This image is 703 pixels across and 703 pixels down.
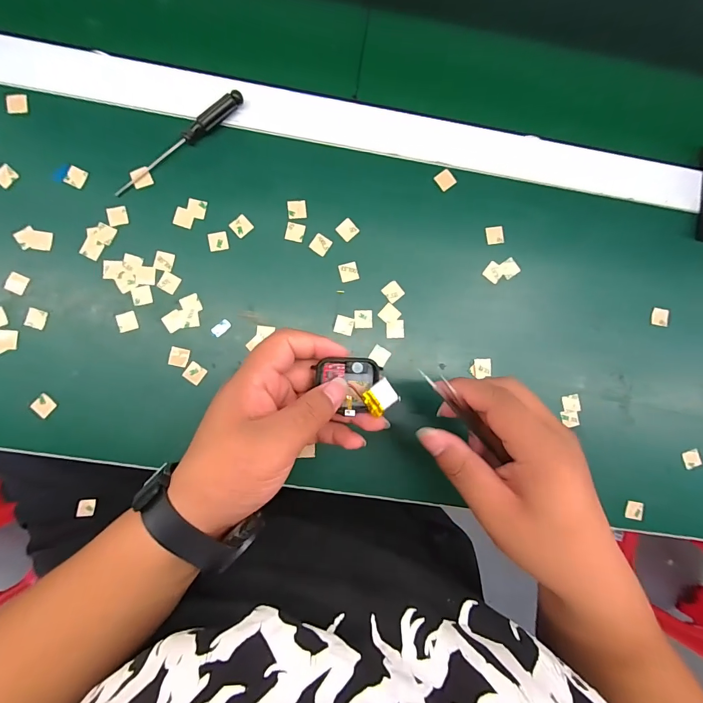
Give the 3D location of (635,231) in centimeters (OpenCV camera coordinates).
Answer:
(26.3, -11.1, 34.9)

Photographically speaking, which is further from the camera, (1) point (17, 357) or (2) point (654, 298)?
(2) point (654, 298)

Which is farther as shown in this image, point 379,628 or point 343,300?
point 343,300

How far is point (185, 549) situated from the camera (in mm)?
230

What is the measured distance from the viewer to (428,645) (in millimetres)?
219

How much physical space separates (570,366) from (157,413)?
36.3 centimetres

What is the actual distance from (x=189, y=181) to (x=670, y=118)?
1746 millimetres

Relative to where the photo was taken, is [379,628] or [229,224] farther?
[229,224]

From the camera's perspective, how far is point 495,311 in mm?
339

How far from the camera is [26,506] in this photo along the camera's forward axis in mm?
388

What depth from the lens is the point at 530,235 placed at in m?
0.342

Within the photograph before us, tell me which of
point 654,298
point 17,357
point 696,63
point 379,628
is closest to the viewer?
point 379,628

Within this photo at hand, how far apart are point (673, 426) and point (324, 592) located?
332mm

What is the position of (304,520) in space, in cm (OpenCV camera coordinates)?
(-4.1, 14.6, 32.6)

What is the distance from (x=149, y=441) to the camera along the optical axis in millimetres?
315

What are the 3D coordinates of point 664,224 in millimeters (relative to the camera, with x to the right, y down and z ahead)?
(295, -120, 355)

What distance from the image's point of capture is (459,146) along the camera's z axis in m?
0.350

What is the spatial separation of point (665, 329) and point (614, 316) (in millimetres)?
49

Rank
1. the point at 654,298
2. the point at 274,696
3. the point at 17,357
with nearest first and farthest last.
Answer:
the point at 274,696
the point at 17,357
the point at 654,298

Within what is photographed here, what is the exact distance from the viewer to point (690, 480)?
0.345 metres

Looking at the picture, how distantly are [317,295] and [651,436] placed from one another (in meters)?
0.324

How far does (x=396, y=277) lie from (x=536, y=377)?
0.153 meters

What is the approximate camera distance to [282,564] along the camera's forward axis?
0.276 m
